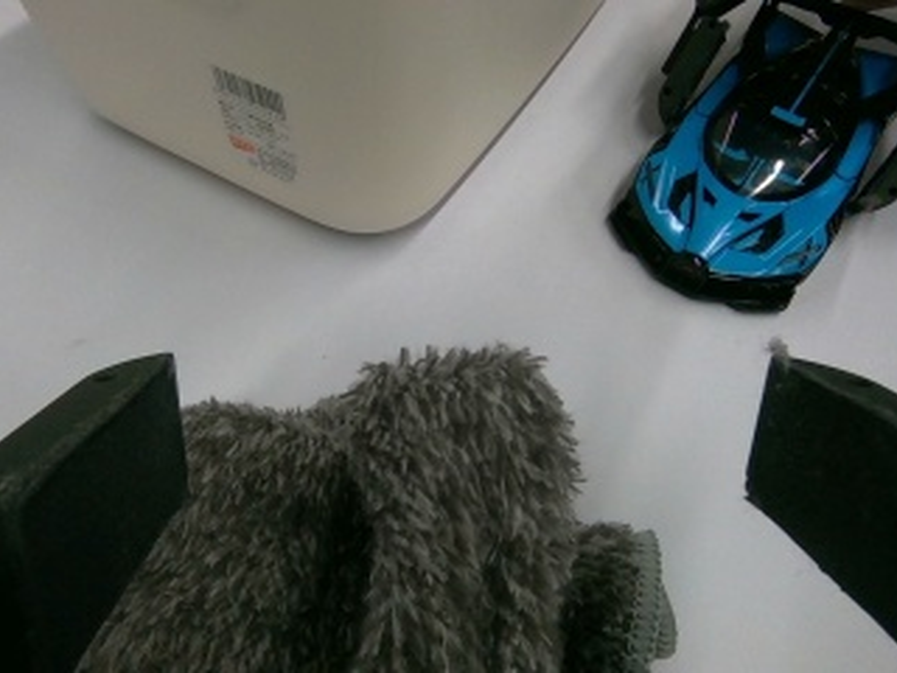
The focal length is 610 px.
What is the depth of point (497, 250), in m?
0.222
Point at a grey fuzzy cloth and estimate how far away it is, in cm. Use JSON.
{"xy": [377, 545], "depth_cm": 8.7}
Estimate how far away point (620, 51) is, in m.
0.286
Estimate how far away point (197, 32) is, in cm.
16.6
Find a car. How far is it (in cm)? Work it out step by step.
Pixel: (727, 217)
Opposite edges: (696, 99), (852, 194)
Size in the image = √((852 − 696)² + (194 − 99)²) = 183 px
Physical size ≈ 6.4 cm
Distance from the camera = focal length × physical size / size in the image = 610 × 6.4 / 183 = 21.3 cm
